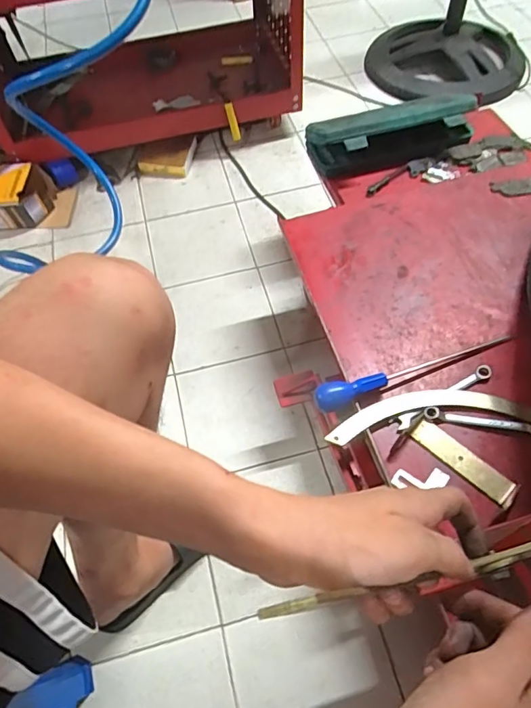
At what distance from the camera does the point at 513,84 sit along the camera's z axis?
1.14m

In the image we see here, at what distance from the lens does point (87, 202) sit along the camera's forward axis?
1.10 metres

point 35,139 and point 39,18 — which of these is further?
point 39,18

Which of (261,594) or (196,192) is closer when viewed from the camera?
(261,594)

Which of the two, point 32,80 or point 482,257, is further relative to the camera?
point 482,257

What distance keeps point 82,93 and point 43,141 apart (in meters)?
0.20

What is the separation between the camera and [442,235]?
734 millimetres

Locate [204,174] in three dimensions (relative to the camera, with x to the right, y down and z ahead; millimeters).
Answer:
(-136, -401, 1103)

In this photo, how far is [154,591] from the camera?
0.67 meters

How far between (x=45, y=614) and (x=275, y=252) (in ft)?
2.46

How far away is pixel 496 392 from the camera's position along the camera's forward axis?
607 mm

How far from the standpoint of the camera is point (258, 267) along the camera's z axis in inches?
38.15

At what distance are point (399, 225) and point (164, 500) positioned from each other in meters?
0.64

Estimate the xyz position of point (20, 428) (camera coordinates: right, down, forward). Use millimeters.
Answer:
(-126, 38, 253)

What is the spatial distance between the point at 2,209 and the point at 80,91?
349mm

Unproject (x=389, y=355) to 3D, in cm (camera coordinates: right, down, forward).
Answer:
(16.2, 0.1, 64.5)

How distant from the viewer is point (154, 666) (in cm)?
63.5

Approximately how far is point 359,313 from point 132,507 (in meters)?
0.49

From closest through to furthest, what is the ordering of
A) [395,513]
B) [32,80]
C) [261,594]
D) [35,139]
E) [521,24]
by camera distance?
[395,513] < [32,80] < [261,594] < [35,139] < [521,24]

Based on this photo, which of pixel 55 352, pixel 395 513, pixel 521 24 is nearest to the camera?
pixel 395 513

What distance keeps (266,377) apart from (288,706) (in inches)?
18.08

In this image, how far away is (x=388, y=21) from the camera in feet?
4.21

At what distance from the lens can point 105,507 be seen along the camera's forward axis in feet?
0.83
